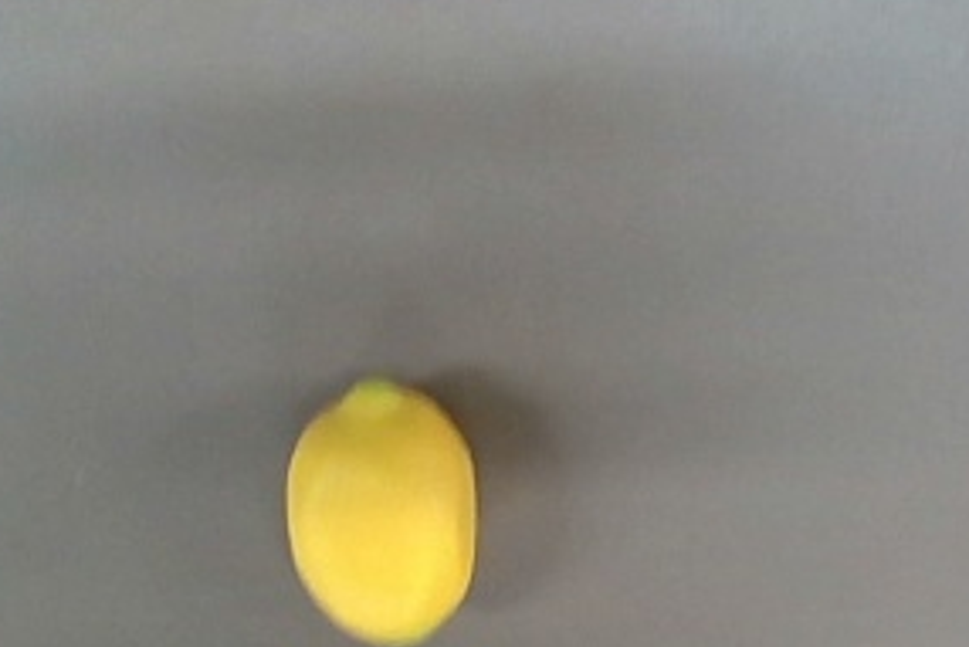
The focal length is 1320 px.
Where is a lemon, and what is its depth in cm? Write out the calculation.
Position in the image: (377, 482)
Endpoints: (382, 381), (382, 645)
Apparent span = 645 - 381 = 264 px
True span: about 8.9 cm
Depth = focal length * true span / apparent span = 1320 * 8.9 / 264 = 44.5 cm
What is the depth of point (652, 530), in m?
0.48
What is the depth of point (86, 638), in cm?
49.8
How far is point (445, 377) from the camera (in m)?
0.47
